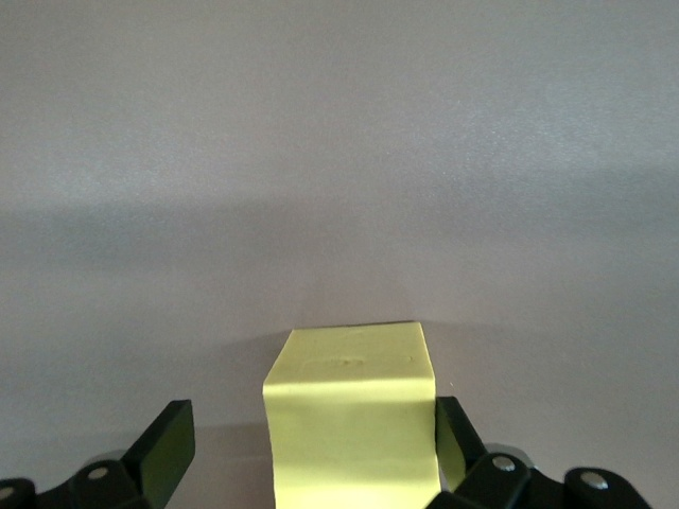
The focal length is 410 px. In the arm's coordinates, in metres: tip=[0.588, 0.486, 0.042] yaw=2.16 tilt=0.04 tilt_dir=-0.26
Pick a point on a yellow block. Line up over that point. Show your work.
Yellow block: pixel (350, 391)
Where the gripper would land: (315, 405)
Gap right in the picture ≈ 0.014 m
Gap up in the picture ≈ 0.016 m
Picture right, in the arm's axes = (cos(yaw), sin(yaw)) = (cos(2.16), sin(2.16)) = (-0.556, 0.831)
Picture up, in the arm's axes = (-sin(yaw), cos(yaw)) = (-0.831, -0.556)
Move = gap right · picture right + gap up · picture up = 0.014 · (-0.556, 0.831) + 0.016 · (-0.831, -0.556) = (-0.021, 0.003) m
New position = tip + move = (0.588, 0.486) + (-0.021, 0.003) = (0.567, 0.489) m
Distance to move = √((-0.021)² + 0.003²) = 0.021 m
Lined up before the move (within 0.02 m)? 0.021 ≥ 0.02, so no
